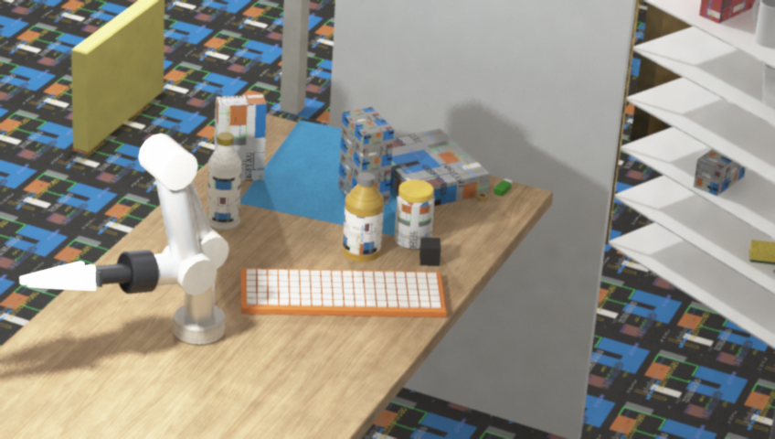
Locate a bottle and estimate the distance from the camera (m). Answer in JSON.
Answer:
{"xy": [363, 220], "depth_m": 4.075}

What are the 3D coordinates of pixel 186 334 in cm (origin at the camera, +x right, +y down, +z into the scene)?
(-34.0, 19.5, 384.9)

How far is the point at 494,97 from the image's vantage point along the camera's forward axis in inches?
187.09

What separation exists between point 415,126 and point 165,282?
1.251 metres

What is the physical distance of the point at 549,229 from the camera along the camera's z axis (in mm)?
4843

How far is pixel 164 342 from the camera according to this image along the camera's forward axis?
3861 millimetres

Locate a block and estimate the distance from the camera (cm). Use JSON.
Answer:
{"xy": [429, 251], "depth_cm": 410.6}

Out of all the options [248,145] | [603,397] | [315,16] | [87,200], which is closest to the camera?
[248,145]

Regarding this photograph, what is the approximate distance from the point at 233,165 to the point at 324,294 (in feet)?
1.052

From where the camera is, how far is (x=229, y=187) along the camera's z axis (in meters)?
4.144

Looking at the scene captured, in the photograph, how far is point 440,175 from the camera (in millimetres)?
4316

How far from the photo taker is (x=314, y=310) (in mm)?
3953

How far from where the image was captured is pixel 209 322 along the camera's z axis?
3.858 metres

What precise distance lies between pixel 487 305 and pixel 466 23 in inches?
26.48

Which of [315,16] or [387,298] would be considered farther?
[315,16]

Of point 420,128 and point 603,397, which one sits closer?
point 420,128

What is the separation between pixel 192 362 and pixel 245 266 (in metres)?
0.319

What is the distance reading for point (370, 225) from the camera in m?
4.082

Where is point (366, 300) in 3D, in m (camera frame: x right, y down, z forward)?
(-0.036, 0.142, 3.982)
